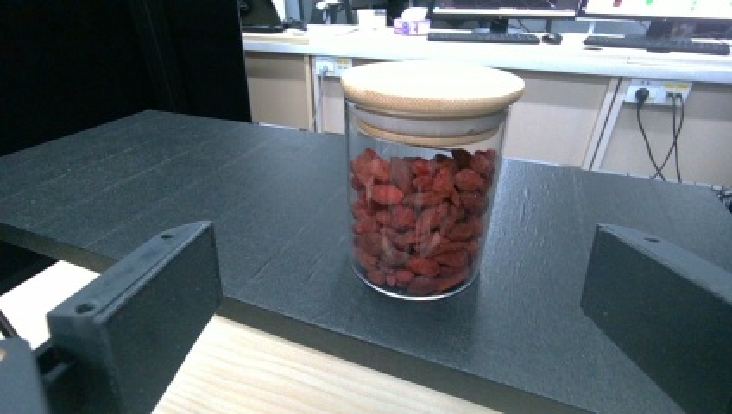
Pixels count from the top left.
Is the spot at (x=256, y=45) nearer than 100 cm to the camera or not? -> No
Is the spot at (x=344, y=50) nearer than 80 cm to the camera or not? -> No
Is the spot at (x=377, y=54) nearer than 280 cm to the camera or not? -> Yes
